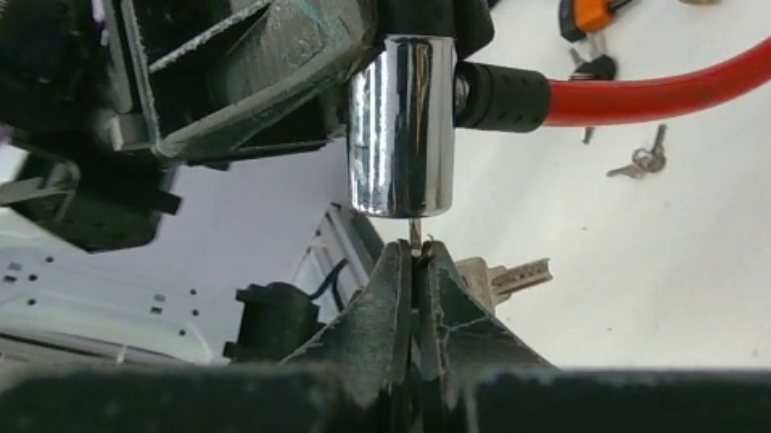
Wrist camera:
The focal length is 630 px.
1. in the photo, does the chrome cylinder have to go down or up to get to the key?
down
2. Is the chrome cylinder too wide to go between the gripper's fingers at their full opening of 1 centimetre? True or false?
True.
